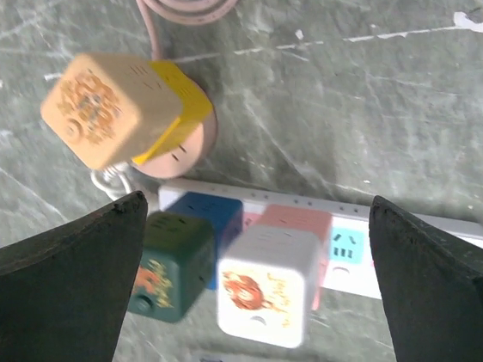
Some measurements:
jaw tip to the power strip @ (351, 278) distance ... 22.3 cm
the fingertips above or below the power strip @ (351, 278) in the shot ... above
